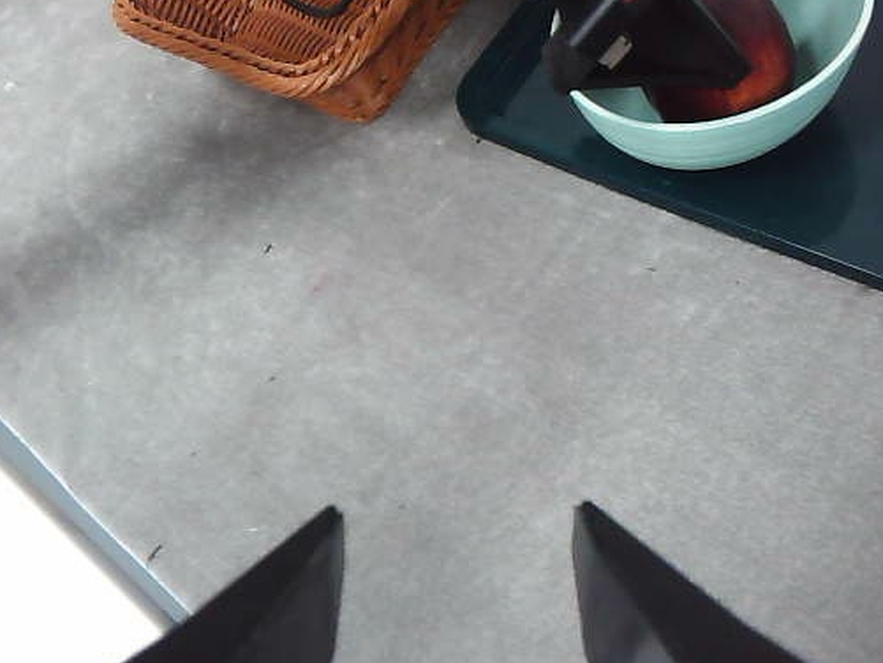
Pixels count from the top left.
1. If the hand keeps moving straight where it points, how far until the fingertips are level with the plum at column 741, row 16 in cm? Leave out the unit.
21.8
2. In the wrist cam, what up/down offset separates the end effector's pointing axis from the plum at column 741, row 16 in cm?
7.7 up
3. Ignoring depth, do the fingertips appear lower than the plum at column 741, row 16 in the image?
yes
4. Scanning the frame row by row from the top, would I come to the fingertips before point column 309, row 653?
yes
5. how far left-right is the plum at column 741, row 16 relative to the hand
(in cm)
10.7 right
